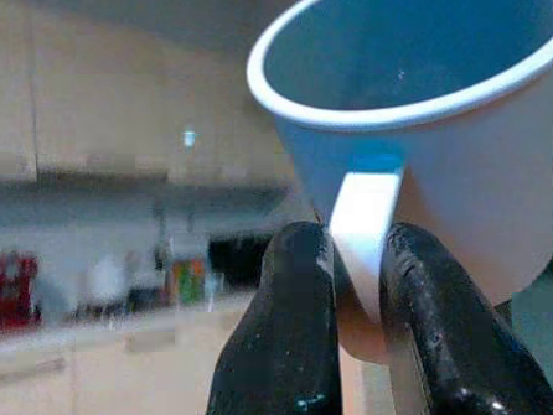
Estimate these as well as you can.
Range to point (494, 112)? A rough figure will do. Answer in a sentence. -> In camera coordinates, point (494, 112) has a depth of 10 centimeters.
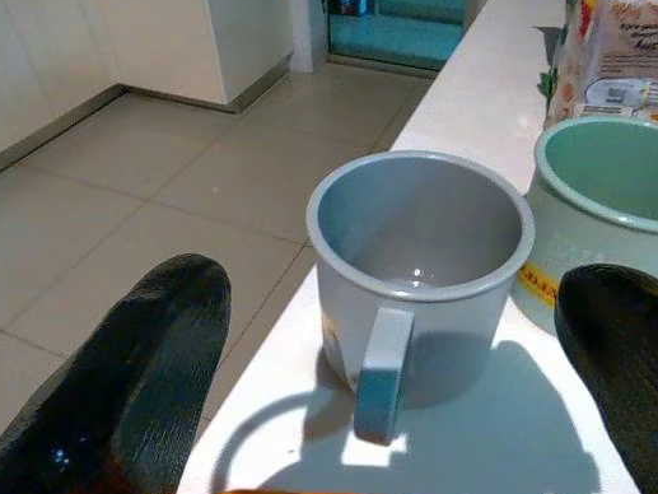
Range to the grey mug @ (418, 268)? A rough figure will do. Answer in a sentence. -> In camera coordinates, the grey mug @ (418, 268) has a depth of 25 centimeters.
